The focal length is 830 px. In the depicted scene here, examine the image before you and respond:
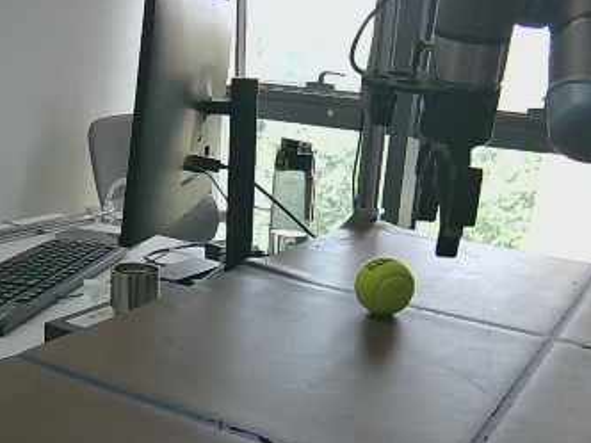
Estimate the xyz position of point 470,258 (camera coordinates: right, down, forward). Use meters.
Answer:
(0.262, 0.057, 1.249)

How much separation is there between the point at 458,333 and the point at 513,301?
0.17 meters

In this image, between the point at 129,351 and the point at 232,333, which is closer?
the point at 129,351

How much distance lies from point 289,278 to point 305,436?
17.16 inches

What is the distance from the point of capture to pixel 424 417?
2.247 ft

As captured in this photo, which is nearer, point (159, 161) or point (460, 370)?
point (460, 370)

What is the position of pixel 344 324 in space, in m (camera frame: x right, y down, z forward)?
(0.054, 0.113, 0.902)

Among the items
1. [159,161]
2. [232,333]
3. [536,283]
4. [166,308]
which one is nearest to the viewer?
[232,333]

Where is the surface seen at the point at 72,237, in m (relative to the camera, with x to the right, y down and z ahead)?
(-0.413, 0.030, 1.521)

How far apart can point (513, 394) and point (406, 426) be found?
0.457ft

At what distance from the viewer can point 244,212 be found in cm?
124.3

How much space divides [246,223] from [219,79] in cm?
24.5

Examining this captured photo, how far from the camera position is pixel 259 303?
947mm

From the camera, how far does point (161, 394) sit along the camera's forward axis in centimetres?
68.6

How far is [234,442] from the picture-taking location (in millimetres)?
613

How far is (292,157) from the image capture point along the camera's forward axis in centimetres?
139.1

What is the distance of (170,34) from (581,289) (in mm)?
637

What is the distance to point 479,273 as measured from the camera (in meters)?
1.17

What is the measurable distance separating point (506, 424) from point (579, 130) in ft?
0.84

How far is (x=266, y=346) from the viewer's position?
32.08 inches

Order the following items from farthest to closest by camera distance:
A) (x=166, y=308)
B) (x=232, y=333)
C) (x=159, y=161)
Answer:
(x=159, y=161) → (x=166, y=308) → (x=232, y=333)

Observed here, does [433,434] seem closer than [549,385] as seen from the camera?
Yes

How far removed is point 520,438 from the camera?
26.12 inches
